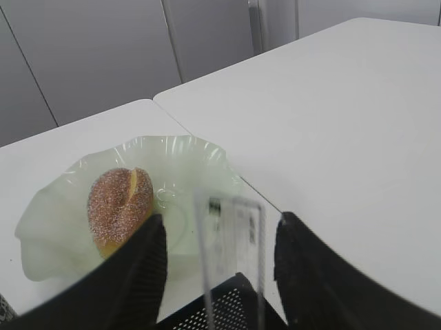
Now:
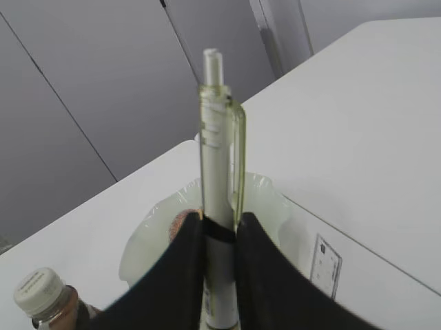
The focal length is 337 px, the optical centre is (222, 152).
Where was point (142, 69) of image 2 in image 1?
[111, 13]
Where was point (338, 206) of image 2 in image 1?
[294, 194]
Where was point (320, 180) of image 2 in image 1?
[279, 163]
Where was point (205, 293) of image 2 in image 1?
moved
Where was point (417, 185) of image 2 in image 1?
[383, 185]
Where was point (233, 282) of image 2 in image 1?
moved
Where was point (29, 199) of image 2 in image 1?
out of view
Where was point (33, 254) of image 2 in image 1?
out of view
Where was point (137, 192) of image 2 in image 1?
[73, 143]
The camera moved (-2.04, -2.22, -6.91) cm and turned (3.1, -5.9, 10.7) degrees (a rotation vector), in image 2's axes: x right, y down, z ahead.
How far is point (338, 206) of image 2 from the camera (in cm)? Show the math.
Same point in image 1: (294, 194)
Lens distortion: small
With the camera's turn undone = (294, 194) rotated by (-3.1, 5.9, -10.7) degrees = (340, 196)
Disparity in y = 196 - 206 = -10 px
Pixels from centre = 196 - 152 = 44 px
Depth = (focal length * move down - pixels from centre * move ahead) / disparity = (337 * (-2.22) - 44 * (-6.91)) / (-10) = (-748.14 - (-304.04)) / (-10) = -444.1 / (-10) = 44.4 cm
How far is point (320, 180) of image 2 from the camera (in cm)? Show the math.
Same point in image 1: (279, 163)
Lens distortion: small
With the camera's turn undone = (279, 163) rotated by (-3.1, 5.9, -10.7) degrees = (318, 167)
Disparity in y = 167 - 180 = -13 px
Pixels from centre = 167 - 152 = 15 px
Depth = (focal length * move down - pixels from centre * move ahead) / disparity = (337 * (-2.22) - 15 * (-6.91)) / (-13) = (-748.14 - (-103.65)) / (-13) = -644.49 / (-13) = 49.6 cm
